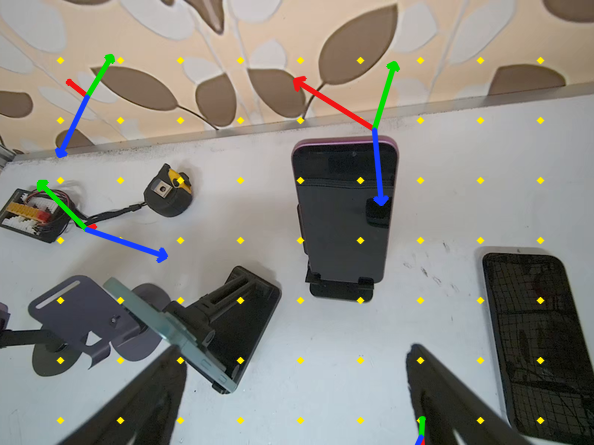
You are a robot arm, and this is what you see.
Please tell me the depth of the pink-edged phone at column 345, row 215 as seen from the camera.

Around 0.201 meters.

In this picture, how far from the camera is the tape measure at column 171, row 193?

That's 0.354 meters.

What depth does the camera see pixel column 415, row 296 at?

Maybe 0.270 meters.

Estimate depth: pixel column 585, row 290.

0.241 meters from the camera.

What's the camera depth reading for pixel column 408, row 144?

0.342 meters.

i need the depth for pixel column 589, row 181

0.277 meters.

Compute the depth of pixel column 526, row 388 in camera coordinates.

The depth is 0.218 meters.

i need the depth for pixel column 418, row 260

0.283 meters, roughly.

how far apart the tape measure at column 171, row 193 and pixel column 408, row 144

Close to 0.338 meters.

